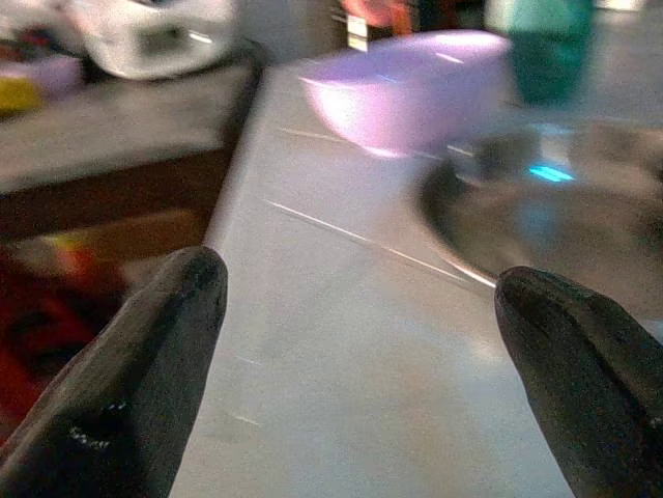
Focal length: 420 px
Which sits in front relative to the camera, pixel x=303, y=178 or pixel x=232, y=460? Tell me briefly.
Pixel x=232, y=460 is nearer the lens.
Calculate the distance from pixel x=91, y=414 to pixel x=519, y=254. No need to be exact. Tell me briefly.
Approximately 18 centimeters.
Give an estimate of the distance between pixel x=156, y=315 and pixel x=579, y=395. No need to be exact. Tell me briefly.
The distance is about 7 centimeters.
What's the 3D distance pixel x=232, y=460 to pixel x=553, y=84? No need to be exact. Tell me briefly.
34 centimeters
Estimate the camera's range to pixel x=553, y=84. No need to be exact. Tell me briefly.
Somewhere near 33 centimeters.
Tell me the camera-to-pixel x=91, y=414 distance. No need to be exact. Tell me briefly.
Estimated at 5 centimeters.
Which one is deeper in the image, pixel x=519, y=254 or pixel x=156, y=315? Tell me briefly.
Pixel x=519, y=254 is more distant.
